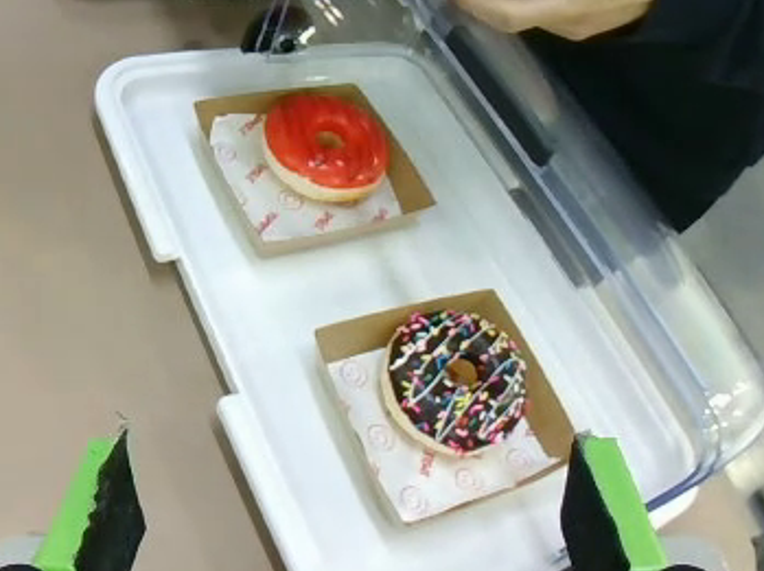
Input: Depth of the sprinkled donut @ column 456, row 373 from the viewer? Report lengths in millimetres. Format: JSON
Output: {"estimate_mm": 474}
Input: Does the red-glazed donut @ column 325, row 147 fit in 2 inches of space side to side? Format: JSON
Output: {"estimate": false}
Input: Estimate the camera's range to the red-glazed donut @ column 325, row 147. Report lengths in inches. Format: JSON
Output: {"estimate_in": 22.4}
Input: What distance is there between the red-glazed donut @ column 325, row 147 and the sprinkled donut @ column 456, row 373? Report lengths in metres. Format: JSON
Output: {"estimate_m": 0.193}
